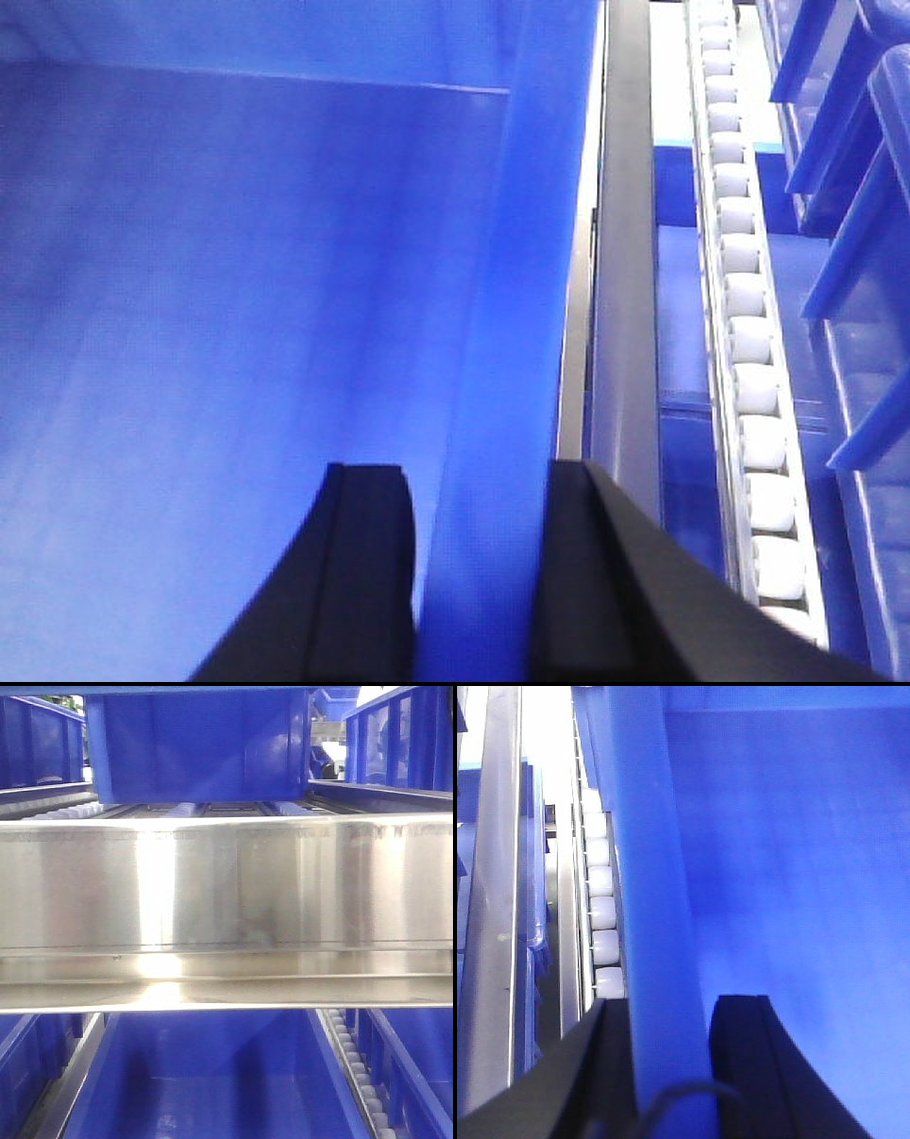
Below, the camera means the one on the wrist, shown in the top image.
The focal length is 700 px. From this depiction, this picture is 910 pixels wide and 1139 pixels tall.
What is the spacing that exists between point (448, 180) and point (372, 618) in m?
0.26

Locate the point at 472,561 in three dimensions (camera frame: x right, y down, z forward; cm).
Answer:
(0.2, 3.1, 9.0)

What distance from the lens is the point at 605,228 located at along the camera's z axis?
445 millimetres

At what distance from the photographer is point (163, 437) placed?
10.87 inches

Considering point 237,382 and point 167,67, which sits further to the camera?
point 167,67

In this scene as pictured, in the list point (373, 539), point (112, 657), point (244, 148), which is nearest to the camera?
point (373, 539)

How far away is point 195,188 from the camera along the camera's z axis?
0.32 meters

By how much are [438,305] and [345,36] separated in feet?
0.42

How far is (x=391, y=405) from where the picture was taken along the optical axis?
27.5 centimetres

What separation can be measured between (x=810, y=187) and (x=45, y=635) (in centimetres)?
49.8

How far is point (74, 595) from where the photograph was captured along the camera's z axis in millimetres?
255

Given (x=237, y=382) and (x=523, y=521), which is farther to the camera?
(x=237, y=382)

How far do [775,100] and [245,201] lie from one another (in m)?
0.45

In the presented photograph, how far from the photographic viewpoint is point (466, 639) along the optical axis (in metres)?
0.09

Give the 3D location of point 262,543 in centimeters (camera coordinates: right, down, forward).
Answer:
(-6.9, 8.1, 25.4)

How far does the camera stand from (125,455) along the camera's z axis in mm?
275

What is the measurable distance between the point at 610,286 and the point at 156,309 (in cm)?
25.2

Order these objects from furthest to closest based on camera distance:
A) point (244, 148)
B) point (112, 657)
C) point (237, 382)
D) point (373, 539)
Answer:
point (244, 148) → point (237, 382) → point (112, 657) → point (373, 539)

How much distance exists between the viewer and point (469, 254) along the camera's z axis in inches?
12.05

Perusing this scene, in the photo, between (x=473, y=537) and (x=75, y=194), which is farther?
(x=75, y=194)

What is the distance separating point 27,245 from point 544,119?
0.28 m

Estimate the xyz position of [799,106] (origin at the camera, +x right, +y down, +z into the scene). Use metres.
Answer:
(0.261, -0.161, 0.536)

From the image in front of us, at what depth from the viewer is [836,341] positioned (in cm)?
42.8
